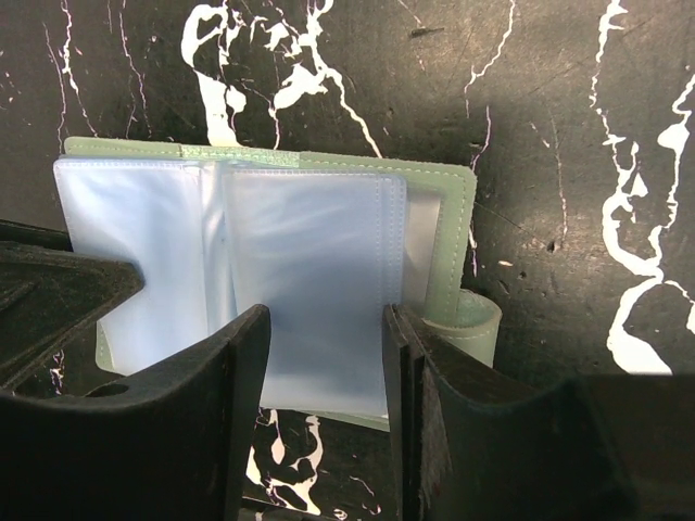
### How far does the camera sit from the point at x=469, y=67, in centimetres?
Roughly 13cm.

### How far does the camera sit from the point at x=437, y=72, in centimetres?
Roughly 13cm.

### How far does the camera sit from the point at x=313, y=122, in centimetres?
Roughly 14cm.

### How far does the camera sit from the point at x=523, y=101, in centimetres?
Roughly 12cm.

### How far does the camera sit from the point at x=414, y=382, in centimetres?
Roughly 9cm.

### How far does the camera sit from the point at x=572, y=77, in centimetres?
Roughly 12cm.

